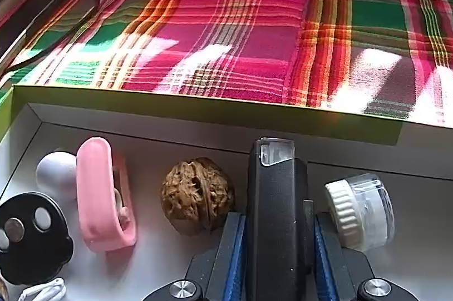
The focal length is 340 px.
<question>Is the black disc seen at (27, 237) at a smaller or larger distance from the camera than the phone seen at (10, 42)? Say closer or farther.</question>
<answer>closer</answer>
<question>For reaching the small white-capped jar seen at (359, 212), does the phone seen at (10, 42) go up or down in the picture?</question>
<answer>down</answer>
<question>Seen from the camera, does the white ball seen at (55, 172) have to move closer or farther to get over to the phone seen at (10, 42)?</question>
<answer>farther</answer>
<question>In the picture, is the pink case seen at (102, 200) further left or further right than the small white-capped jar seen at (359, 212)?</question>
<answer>left</answer>
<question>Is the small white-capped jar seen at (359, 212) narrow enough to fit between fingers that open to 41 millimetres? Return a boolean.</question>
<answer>true</answer>
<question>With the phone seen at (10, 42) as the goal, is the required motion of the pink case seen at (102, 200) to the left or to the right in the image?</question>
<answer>left</answer>
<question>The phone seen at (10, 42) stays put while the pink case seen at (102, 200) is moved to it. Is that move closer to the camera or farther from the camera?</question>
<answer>farther</answer>
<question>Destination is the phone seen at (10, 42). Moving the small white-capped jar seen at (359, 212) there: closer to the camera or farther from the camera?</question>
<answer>farther</answer>
